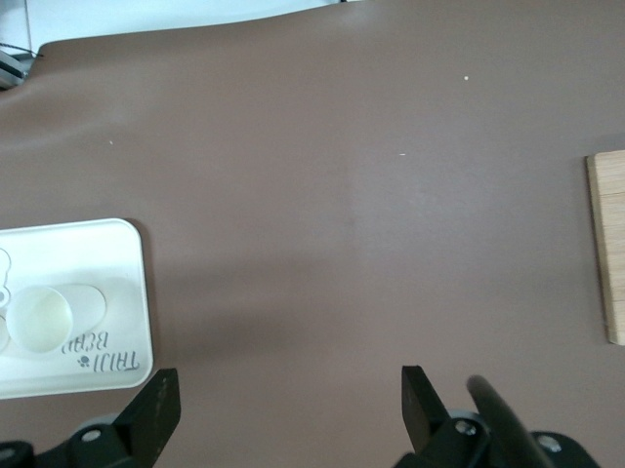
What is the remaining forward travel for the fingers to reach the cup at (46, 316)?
276 millimeters.
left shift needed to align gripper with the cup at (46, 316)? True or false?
True.
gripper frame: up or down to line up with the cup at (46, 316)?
Down.
